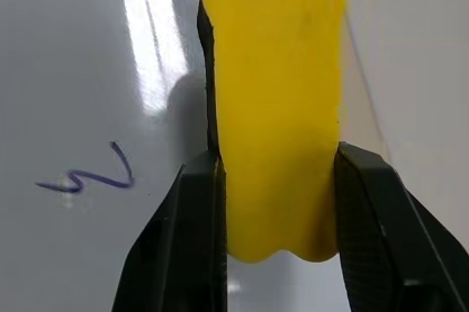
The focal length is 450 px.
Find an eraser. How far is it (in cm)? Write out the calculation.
Location: (280, 101)
Edges: (216, 106), (340, 106)
Apparent span = 340 - 216 = 124 px
Actual span ≈ 2.6 cm
Distance = focal length * actual span / apparent span = 450 * 2.6 / 124 = 9.4 cm
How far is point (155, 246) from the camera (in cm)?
6.9
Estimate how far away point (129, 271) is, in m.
0.066
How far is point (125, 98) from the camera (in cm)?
14.6
